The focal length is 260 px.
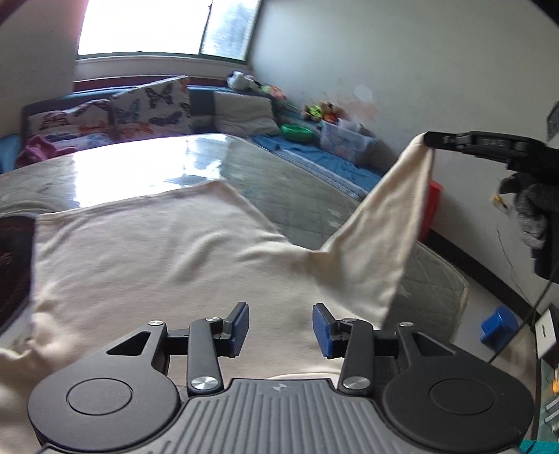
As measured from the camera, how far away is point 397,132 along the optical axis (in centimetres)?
175.2

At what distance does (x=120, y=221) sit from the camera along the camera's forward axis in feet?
0.84

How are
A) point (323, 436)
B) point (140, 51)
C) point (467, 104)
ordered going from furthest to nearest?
point (140, 51) > point (467, 104) > point (323, 436)

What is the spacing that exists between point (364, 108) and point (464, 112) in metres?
0.85

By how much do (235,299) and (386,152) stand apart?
2.06 meters

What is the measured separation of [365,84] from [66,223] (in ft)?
7.40

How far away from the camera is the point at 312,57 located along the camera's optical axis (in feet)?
6.56

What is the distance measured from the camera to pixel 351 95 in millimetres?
1908

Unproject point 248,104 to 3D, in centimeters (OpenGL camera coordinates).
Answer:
(-26.9, 121.1, -197.3)

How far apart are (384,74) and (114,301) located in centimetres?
226.3

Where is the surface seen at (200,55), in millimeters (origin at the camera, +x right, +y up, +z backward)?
(-870, 2075, -2165)

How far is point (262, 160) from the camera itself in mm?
545

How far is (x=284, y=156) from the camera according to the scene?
67.53 inches

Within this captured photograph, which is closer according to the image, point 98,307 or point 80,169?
point 98,307

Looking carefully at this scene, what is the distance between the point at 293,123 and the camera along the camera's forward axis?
220.8 centimetres

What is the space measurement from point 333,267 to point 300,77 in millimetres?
2586

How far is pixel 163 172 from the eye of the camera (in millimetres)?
396

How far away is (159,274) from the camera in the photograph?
0.696 ft

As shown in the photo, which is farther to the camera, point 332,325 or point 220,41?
point 220,41

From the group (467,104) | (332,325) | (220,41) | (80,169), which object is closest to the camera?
(332,325)

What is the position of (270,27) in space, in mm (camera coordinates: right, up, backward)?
(-102, 2480, -2157)

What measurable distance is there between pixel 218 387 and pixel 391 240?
22.3 cm

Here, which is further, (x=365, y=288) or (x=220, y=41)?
(x=220, y=41)
